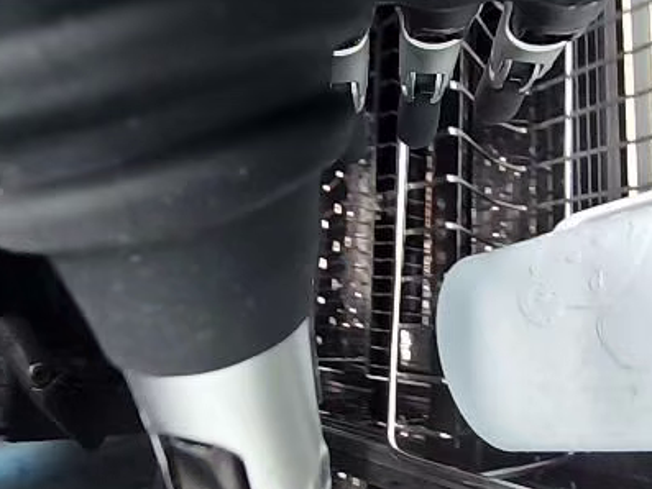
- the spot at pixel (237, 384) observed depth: 7cm
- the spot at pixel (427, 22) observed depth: 13cm
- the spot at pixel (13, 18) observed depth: 4cm
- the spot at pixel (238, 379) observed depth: 7cm
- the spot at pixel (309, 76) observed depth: 6cm
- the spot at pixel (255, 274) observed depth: 6cm
